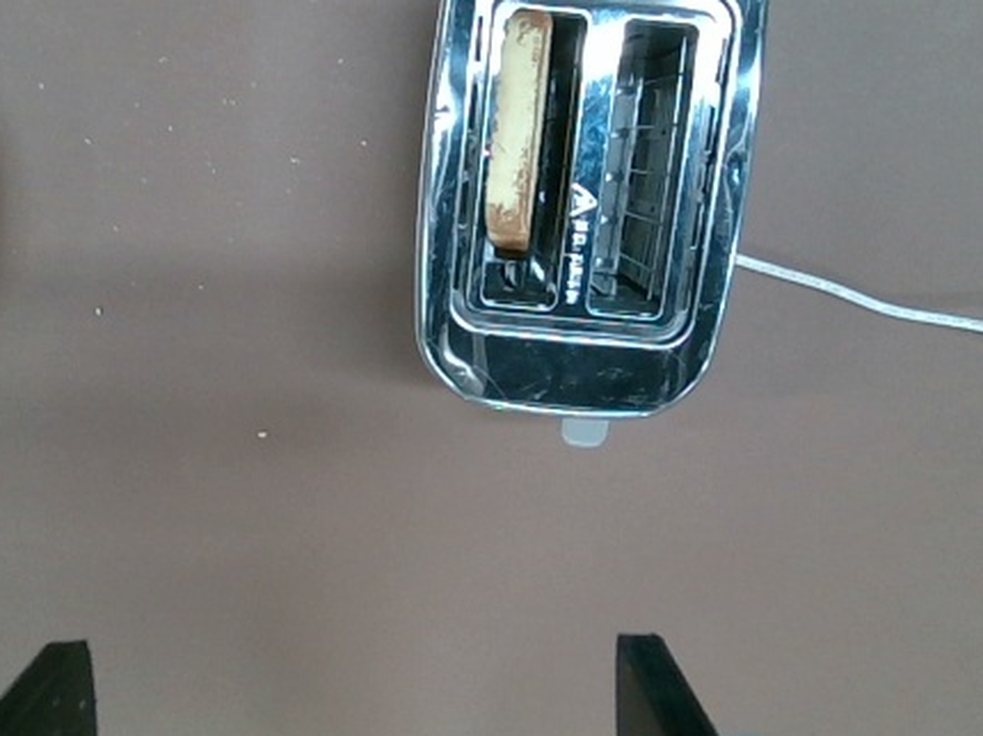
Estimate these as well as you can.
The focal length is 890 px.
The toaster at x=593, y=245: lateral and vertical shift needed to align the TCP? I need it in inches. Number only. Use signs: + is right and up.
Answer:
+3.9, +2.7
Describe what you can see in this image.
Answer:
A shiny metal two-slot toaster sits on a plain brownish-grey surface, with a slice of bread in its left slot and the right slot empty. A pale cord runs off to the right, and small crumbs are scattered on the left. Two dark gripper fingers show at the bottom edge.
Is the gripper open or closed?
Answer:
It is open.
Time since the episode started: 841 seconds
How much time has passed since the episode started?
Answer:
841 seconds
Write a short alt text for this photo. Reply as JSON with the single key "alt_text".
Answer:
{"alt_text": "Overhead view of a shiny two-slot toaster holding one slice of bread, with dark gripper fingers at the bottom edge."}
